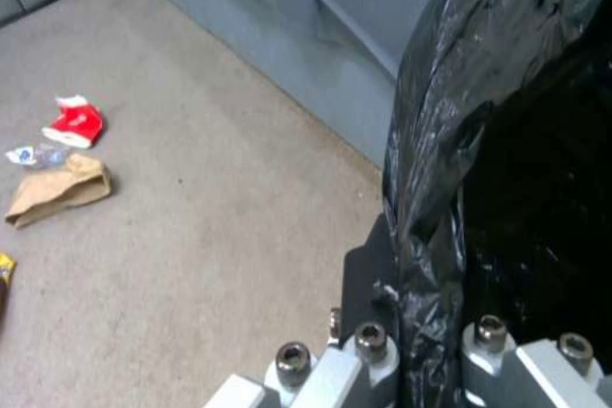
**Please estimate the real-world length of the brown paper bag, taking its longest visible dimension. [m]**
roughly 0.182 m

